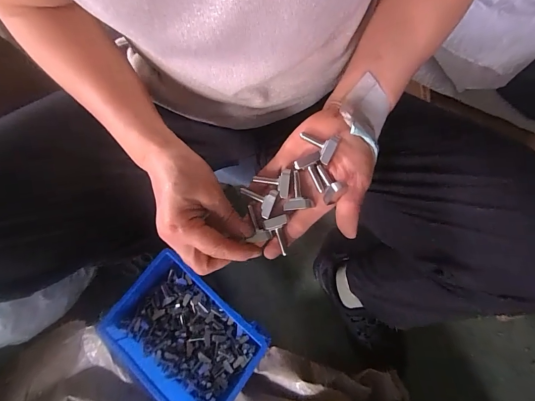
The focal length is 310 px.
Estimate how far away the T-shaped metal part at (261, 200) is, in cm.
28.7
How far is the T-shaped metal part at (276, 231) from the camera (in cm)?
28.4
